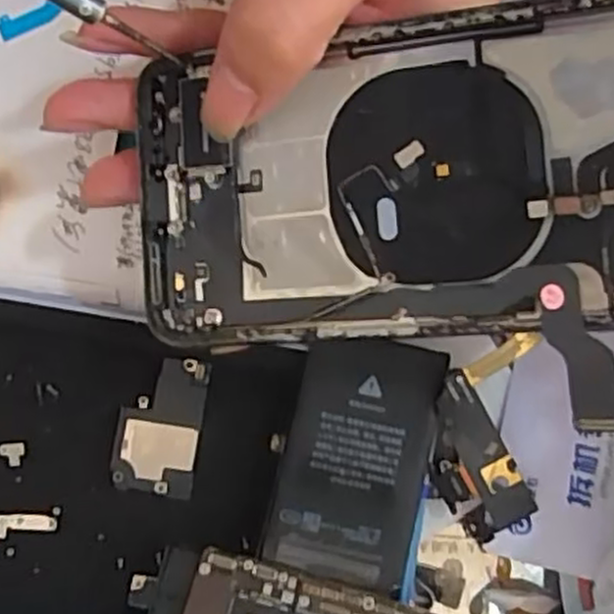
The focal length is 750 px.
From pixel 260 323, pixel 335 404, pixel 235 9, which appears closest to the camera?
pixel 235 9

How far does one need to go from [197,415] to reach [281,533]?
4.2 centimetres

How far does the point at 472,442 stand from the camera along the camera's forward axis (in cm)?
21.5

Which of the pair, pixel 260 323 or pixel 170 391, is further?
pixel 170 391

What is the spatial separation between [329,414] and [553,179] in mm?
92

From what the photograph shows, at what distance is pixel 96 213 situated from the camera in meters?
0.245

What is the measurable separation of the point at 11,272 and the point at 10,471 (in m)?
0.061

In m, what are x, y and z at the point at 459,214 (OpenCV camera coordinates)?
(0.037, -0.022, 0.178)

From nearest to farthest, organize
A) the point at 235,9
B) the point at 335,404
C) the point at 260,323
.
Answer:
the point at 235,9
the point at 260,323
the point at 335,404

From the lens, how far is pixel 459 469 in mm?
219

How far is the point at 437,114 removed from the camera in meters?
0.179

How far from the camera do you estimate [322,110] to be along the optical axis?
18.9 centimetres

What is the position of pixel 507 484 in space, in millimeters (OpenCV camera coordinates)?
(59, 52, 219)

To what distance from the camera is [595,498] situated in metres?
0.217

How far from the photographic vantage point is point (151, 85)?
202mm

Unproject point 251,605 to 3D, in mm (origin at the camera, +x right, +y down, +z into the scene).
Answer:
(-14, 80, 212)

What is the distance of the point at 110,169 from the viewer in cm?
20.7

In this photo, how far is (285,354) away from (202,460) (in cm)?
4.0

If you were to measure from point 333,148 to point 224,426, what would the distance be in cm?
9.1

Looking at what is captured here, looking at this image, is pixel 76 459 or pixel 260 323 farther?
pixel 76 459

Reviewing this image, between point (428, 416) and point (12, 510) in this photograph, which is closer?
point (428, 416)

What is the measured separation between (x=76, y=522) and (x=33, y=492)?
0.016m

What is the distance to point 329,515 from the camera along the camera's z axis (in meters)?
0.215
